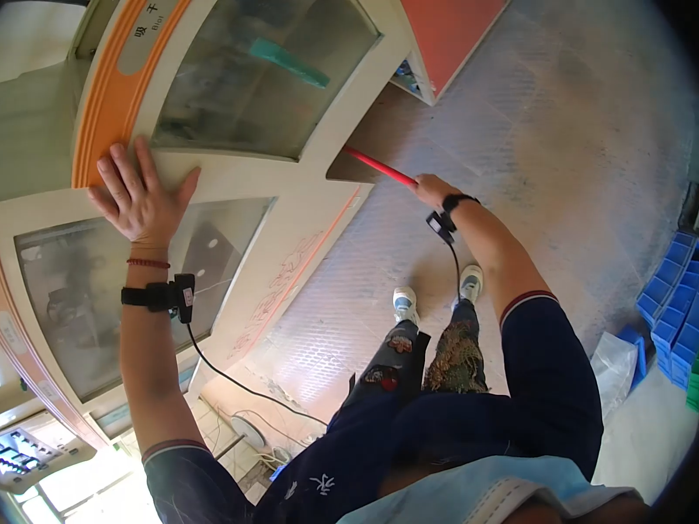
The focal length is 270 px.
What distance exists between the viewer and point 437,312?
121.2 centimetres

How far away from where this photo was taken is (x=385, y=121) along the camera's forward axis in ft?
3.46

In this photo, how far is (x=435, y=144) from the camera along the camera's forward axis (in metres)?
1.04

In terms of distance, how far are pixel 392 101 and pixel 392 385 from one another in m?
1.08

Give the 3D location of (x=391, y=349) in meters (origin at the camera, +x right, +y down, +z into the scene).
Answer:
(0.120, 0.246, 0.720)

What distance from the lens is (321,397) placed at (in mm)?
1670

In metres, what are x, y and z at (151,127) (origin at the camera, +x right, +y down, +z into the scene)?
(-0.200, -0.137, 0.192)

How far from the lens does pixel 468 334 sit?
0.68 meters

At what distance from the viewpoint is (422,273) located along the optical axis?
122.2cm

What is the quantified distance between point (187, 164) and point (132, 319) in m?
0.20

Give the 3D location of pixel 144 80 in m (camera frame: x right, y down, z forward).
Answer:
(-0.186, -0.169, 0.149)

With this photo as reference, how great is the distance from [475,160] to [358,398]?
99.6cm

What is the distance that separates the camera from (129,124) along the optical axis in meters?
0.17

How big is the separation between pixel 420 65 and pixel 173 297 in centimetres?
75.5

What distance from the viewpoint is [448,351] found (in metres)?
0.65

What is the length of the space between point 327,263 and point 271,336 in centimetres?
66.7

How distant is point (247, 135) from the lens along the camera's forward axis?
0.43 m
